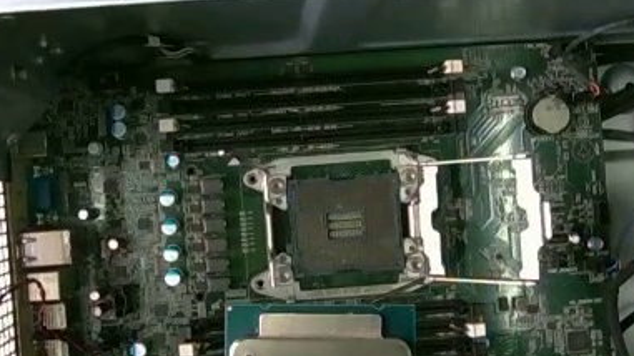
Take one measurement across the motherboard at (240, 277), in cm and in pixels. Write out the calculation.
Actual span ≈ 28.6 cm
Edge pixels: (42, 286), (607, 263)
Apparent span = √((607 - 42)² + (286 - 263)²) = 565 px
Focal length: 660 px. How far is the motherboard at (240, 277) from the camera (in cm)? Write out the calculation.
Distance = focal length · actual span / apparent span = 660 · 28.6 / 565 = 33.4 cm
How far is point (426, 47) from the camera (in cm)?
35.0
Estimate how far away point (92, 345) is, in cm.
34.3
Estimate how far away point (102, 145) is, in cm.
34.7
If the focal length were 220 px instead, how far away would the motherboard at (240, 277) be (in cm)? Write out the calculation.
Distance = focal length · actual span / apparent span = 220 · 28.6 / 565 = 11.1 cm
